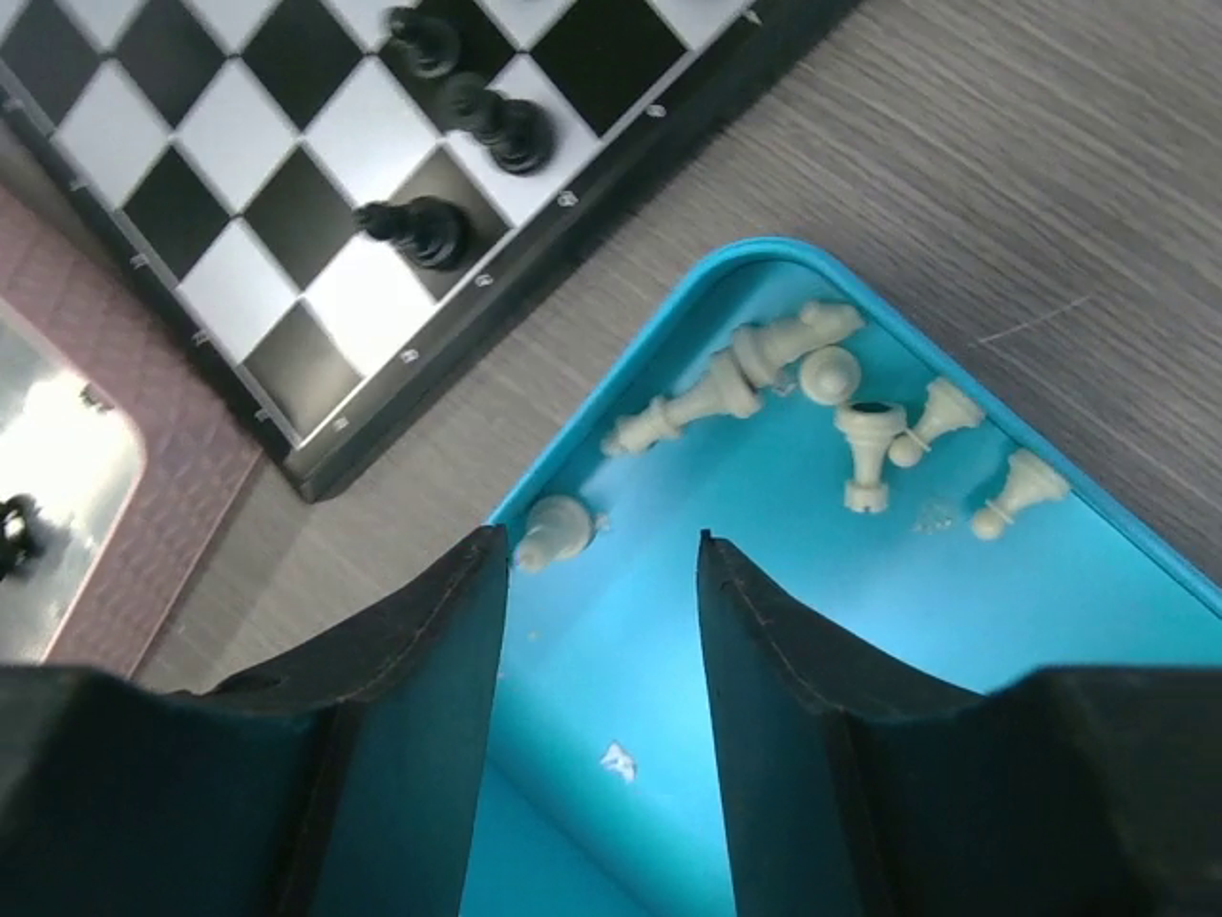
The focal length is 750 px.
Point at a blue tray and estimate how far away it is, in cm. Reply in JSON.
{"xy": [1079, 583], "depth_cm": 19.6}
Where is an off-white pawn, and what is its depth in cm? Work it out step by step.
Position in the image: (766, 348)
Edge pixels: (741, 365), (838, 304)
Size in the image = √((838 − 741)² + (365 − 304)²) = 115 px
Actual size ≈ 3.0 cm
Depth = focal length × actual size ÷ size in the image = 750 × 3.0 ÷ 115 = 19.6 cm
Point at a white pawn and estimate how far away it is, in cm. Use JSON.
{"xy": [1033, 482], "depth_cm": 18.5}
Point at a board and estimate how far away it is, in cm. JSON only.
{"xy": [214, 132], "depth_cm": 22.0}
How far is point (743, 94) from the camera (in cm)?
18.9
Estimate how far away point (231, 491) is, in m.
0.252
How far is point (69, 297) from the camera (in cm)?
23.1
